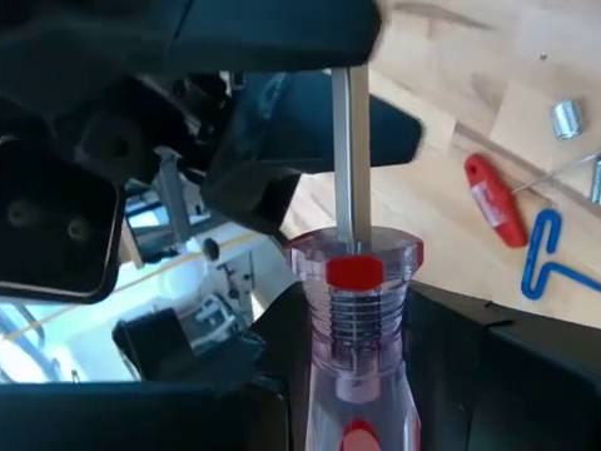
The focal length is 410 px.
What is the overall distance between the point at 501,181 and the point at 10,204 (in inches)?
11.45

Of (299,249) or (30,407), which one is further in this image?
(299,249)

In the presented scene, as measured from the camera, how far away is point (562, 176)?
0.841ft

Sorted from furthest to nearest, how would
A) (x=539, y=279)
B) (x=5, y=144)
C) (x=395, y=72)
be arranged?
(x=395, y=72), (x=539, y=279), (x=5, y=144)

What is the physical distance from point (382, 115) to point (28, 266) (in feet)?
0.371

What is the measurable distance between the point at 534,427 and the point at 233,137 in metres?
0.127

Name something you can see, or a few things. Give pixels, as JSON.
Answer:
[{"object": "clear-handled screwdriver", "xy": [347, 312]}]

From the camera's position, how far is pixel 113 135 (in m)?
0.136

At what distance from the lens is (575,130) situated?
231mm

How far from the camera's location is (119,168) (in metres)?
0.139

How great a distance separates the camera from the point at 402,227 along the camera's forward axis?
428mm

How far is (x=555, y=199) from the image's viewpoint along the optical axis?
266 mm

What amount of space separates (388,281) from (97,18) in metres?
0.079

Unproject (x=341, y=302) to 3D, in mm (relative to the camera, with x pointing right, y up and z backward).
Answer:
(9, -16, -85)

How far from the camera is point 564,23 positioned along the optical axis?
0.223 m

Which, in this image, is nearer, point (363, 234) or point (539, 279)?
point (363, 234)

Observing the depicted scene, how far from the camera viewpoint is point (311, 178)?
575 millimetres

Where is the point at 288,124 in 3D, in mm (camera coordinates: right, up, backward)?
(-4, 33, -135)
